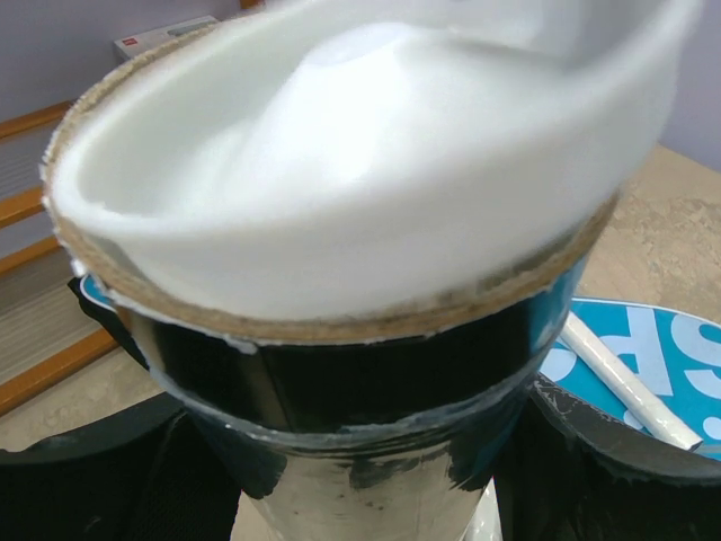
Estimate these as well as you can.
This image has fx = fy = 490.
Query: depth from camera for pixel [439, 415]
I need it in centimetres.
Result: 6.5 cm.
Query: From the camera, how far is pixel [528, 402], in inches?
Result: 3.7 in.
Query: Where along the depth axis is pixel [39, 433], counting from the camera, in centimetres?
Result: 44.9 cm.
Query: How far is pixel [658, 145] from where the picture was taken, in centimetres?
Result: 70.2 cm.
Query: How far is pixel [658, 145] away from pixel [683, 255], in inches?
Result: 9.4 in.
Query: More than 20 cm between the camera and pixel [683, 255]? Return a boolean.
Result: True
